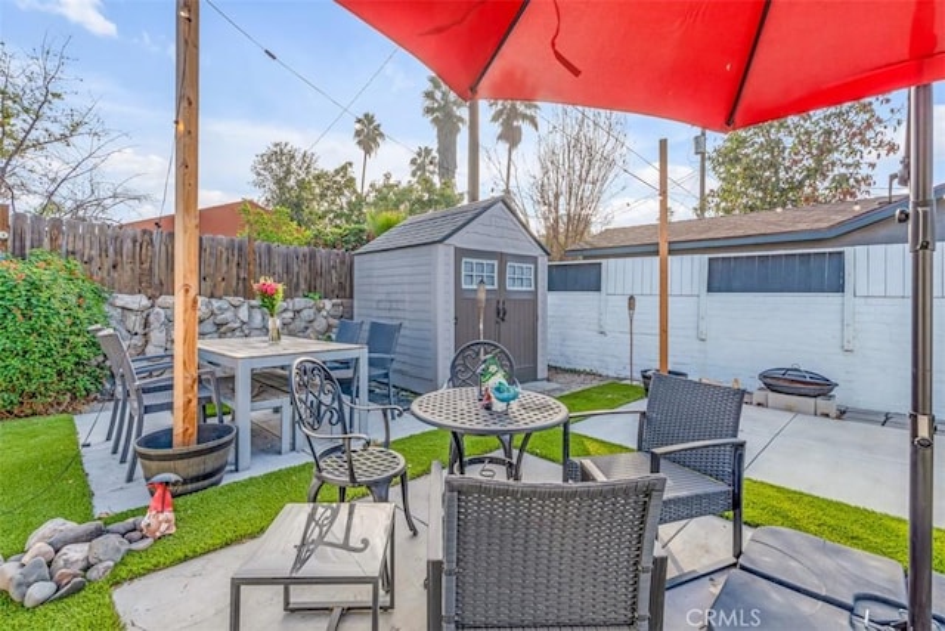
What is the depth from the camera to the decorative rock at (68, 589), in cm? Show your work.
Opposite edges: (49, 602), (85, 578)
Physical span across the line of sight ≈ 19.9 cm
Apparent span = √((85 - 49)² + (602 - 578)²) = 43 px
Focal length ≈ 440 px
Depth = focal length × physical span / apparent span = 440 × 19.9 / 43 = 203.6 cm
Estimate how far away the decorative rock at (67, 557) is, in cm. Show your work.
Opposite edges: (51, 563), (88, 563)
Physical span across the line of sight ≈ 18.3 cm
Apparent span = 88 - 51 = 37 px
Depth = focal length × physical span / apparent span = 440 × 18.3 / 37 = 217.6 cm
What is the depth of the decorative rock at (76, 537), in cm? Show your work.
Opposite edges: (47, 543), (104, 526)
Physical span across the line of sight ≈ 31.4 cm
Apparent span = √((104 - 47)² + (543 - 526)²) = 59 px
Depth = focal length × physical span / apparent span = 440 × 31.4 / 59 = 234.2 cm
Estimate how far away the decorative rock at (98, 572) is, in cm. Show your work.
Opposite edges: (86, 578), (115, 563)
Physical span across the line of sight ≈ 15.9 cm
Apparent span = √((115 - 86)² + (578 - 563)²) = 33 px
Depth = focal length × physical span / apparent span = 440 × 15.9 / 33 = 212.0 cm
